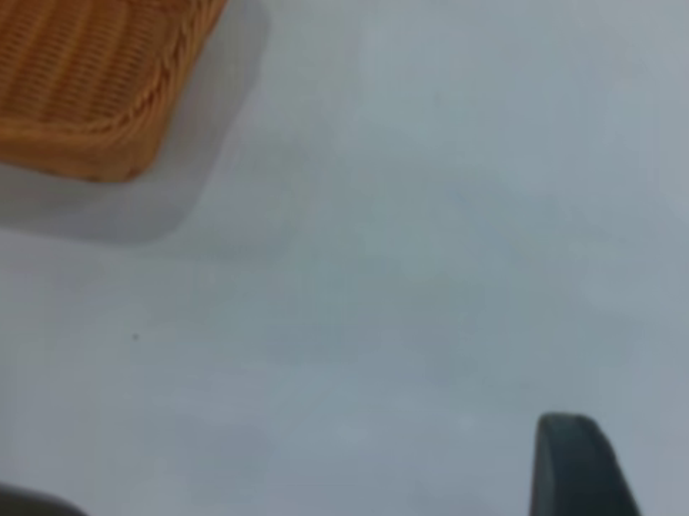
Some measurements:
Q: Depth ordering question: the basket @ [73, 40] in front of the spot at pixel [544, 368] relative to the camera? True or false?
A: false
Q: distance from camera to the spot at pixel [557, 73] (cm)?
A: 55.0 cm
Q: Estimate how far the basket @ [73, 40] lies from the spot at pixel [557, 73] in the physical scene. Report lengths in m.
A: 0.300 m
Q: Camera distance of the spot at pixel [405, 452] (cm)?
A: 42.7 cm
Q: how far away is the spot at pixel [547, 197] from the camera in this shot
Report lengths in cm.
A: 50.4 cm
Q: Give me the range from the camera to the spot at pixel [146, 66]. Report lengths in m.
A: 0.527 m
